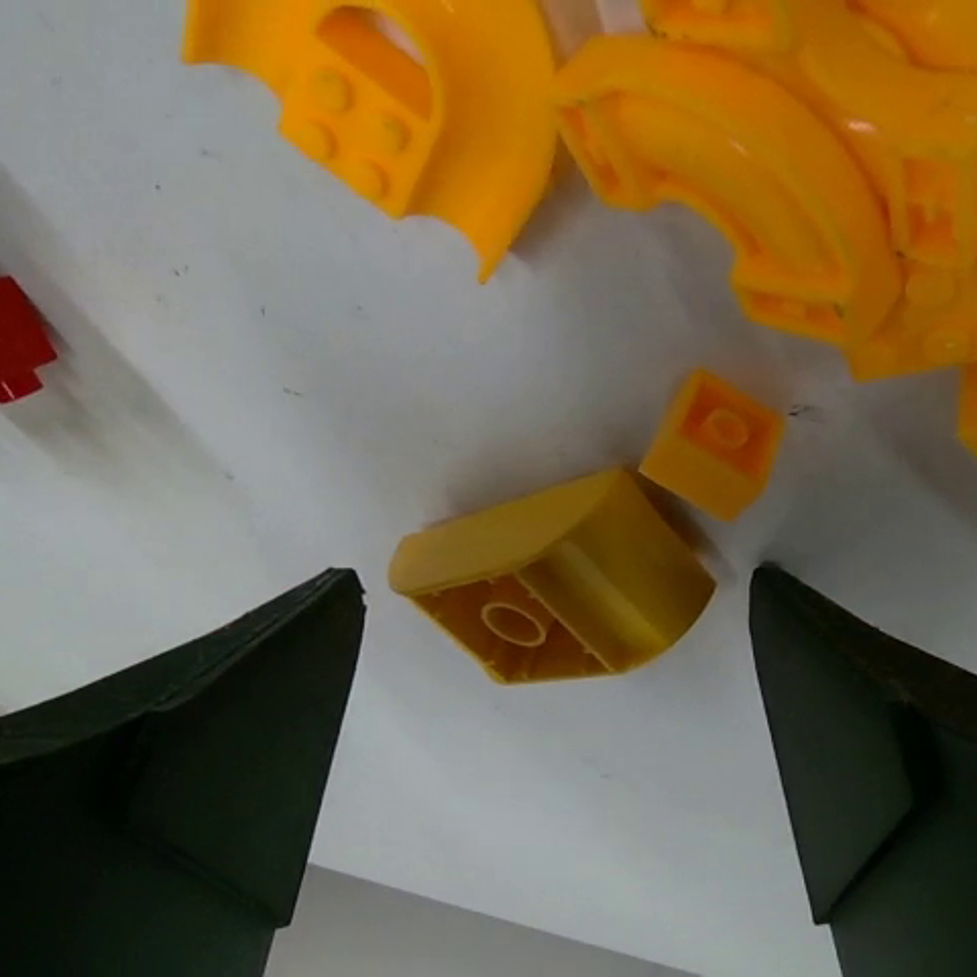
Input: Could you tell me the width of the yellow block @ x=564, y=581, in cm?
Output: 3.5 cm.
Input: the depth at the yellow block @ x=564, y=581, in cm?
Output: 13.5 cm.
